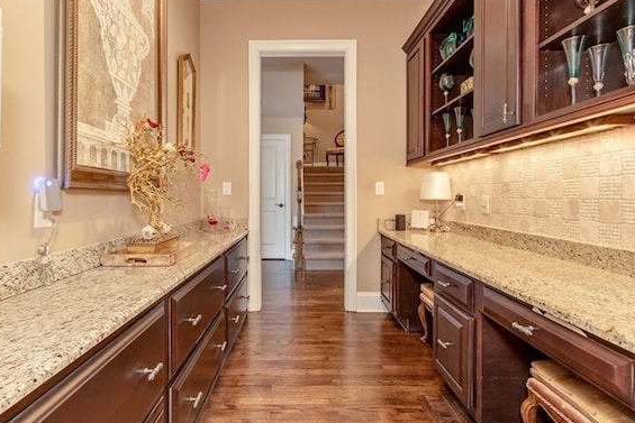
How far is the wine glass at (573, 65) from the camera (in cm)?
150.1
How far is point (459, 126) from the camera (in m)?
2.59
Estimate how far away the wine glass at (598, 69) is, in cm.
146.0
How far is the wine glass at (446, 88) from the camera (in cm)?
277.9
